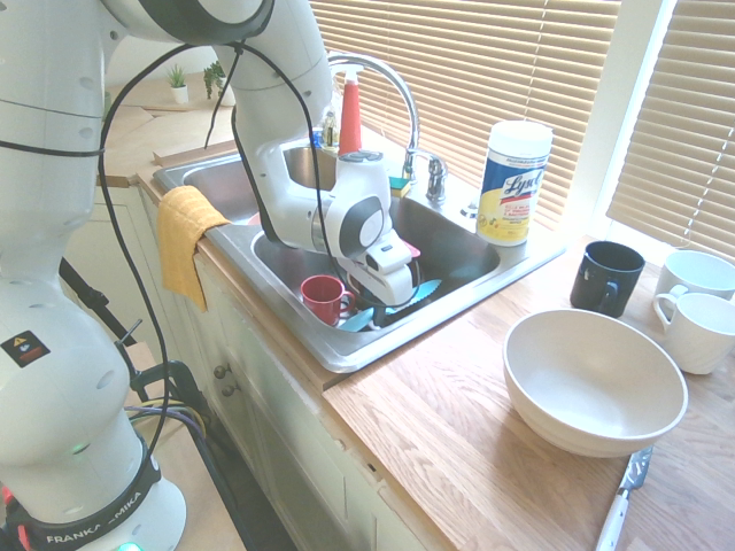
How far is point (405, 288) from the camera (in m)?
0.756
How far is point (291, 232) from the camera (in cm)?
66.6
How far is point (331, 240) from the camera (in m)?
0.641
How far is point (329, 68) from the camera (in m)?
0.477
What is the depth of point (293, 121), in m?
0.483
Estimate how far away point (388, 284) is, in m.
0.738
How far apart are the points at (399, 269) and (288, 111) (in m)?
0.347
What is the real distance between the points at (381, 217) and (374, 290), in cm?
17.0
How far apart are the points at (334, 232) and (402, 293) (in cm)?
18.4
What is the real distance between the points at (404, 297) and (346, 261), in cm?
16.0
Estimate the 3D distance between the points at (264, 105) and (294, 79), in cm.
4.2
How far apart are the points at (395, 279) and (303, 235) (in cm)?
17.3
